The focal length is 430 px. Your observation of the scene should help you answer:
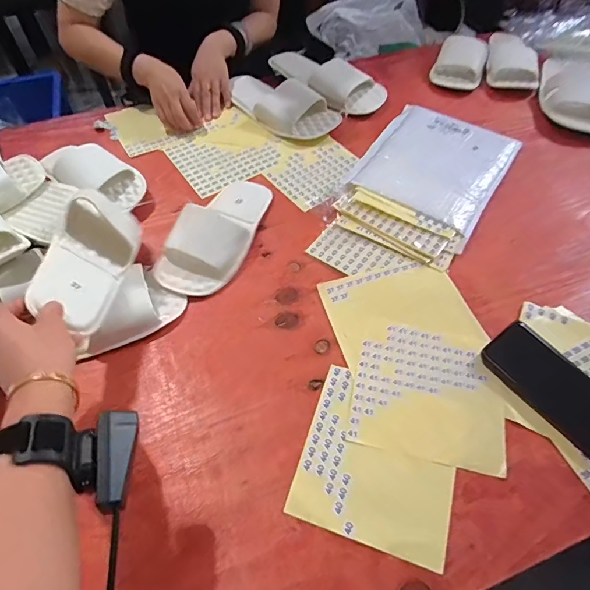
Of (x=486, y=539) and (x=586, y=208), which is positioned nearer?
(x=486, y=539)

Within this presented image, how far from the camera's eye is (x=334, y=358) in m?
0.529

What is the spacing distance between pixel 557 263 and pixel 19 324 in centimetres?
66.3

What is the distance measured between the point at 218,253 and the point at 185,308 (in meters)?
0.085

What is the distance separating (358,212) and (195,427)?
1.239 feet

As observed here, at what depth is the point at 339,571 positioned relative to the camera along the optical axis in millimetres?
408

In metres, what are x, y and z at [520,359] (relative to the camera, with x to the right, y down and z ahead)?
(0.275, 0.079, 0.526)

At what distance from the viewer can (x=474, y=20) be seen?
4.482 feet

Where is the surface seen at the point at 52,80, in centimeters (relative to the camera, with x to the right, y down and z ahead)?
(-63.5, -56.2, 110.6)

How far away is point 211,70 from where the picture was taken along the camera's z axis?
80.0 centimetres

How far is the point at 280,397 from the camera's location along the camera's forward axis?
49.4cm

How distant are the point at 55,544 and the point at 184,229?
0.385 meters

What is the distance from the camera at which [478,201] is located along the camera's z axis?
0.663 metres

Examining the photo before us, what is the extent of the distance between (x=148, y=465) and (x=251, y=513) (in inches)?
4.77

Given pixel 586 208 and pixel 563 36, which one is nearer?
pixel 586 208

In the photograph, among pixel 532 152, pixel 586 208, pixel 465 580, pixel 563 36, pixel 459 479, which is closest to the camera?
pixel 465 580

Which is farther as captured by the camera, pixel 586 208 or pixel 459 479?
pixel 586 208

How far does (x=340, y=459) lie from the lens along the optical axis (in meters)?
0.463

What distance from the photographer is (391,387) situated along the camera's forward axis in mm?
506

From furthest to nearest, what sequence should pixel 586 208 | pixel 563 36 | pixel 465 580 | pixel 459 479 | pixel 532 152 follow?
pixel 563 36, pixel 532 152, pixel 586 208, pixel 459 479, pixel 465 580

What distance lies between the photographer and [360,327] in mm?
554

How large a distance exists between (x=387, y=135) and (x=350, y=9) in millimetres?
383

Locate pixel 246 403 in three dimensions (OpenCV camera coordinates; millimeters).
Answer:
(-56, 123, 493)
